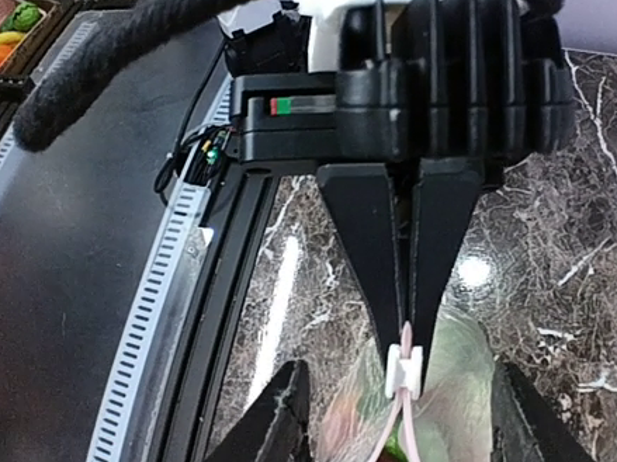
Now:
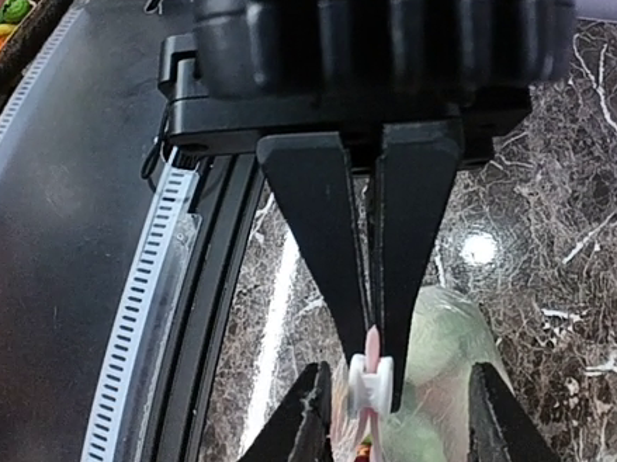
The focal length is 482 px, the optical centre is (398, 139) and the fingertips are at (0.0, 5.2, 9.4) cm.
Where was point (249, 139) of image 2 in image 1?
[308, 167]
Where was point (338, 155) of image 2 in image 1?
[383, 182]
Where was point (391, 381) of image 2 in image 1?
[420, 369]
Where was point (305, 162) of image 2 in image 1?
[357, 186]
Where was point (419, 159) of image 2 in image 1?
[448, 186]
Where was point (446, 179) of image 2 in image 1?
[469, 203]
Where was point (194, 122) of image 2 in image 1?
[264, 151]
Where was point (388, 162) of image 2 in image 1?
[424, 188]
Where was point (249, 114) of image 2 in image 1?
[311, 146]
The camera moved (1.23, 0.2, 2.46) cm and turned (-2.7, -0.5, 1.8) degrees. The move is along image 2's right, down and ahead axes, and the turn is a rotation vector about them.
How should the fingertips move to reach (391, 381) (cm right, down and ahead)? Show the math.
Same point in image 1: (420, 369)
Lens distortion: too large to triangulate
Depth ≈ 11.1 cm
Right of the camera ≈ -0.2 cm
Down from the camera ≈ 6.1 cm
From the fingertips = (right, down, depth) - fingertips = (-0.2, 6.1, 11.1) - (0.0, 5.2, 9.4) = (-0.2, 0.9, 1.7) cm
If I closed now, would that point be between the fingertips? maybe
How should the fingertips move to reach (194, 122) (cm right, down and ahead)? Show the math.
Same point in image 1: (264, 151)
Lens distortion: too large to triangulate
Depth ≈ 10.6 cm
Right of the camera ≈ -4.8 cm
Down from the camera ≈ -0.4 cm
From the fingertips = (right, down, depth) - fingertips = (-4.8, -0.4, 10.6) - (0.0, 5.2, 9.4) = (-4.8, -5.6, 1.2) cm
If I closed now, would that point be between the fingertips? no
